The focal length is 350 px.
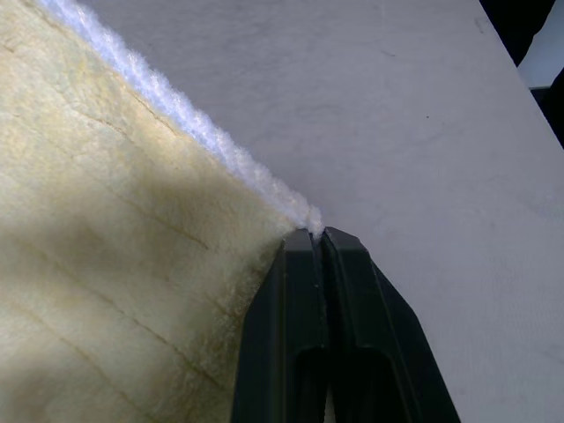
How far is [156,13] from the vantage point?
0.15 m

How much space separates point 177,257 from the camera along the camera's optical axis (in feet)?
0.30

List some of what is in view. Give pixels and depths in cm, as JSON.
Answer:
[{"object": "towel", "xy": [123, 263], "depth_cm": 9.2}, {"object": "whitish hem", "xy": [204, 137], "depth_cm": 10.5}]

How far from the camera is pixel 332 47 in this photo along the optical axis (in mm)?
151

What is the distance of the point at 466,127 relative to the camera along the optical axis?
12.5 centimetres

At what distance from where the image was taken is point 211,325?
0.08 m

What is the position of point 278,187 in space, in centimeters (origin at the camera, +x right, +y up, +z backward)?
(-0.1, 0.8, -10.0)

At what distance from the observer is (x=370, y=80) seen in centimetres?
14.0

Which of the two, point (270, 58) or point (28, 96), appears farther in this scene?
point (270, 58)

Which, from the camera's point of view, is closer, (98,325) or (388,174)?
(98,325)

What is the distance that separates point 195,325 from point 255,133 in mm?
60

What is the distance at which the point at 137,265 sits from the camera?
3.60 inches

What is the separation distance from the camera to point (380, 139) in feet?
0.40

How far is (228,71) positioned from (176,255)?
0.08 m

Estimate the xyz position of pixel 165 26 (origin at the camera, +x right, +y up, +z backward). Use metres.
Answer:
(-0.049, 0.079, -0.145)

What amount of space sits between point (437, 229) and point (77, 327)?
0.337ft

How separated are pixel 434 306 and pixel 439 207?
3.3cm

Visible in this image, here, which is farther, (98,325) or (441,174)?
(441,174)
